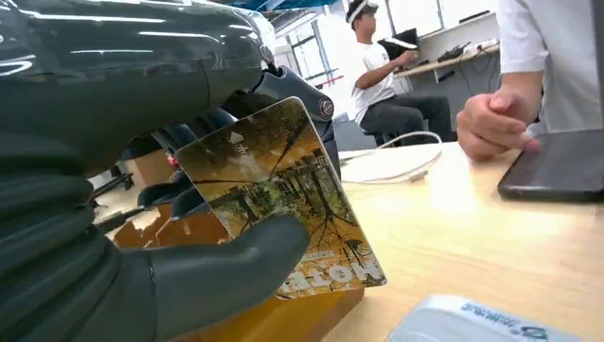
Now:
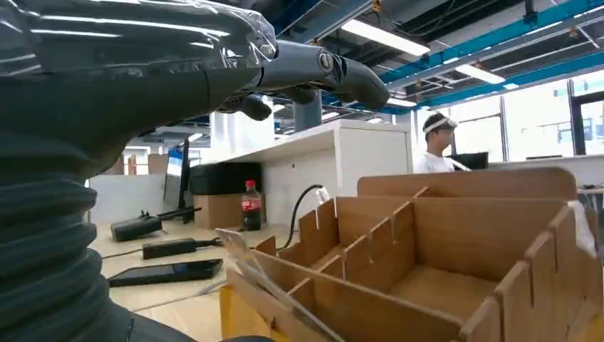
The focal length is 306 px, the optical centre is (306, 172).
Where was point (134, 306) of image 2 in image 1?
hidden
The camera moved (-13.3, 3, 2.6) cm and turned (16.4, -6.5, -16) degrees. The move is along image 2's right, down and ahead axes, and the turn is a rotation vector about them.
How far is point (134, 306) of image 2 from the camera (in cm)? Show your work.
Match in image 1: hidden, so can't triangulate
Depth by eye ≈ 36.9 cm
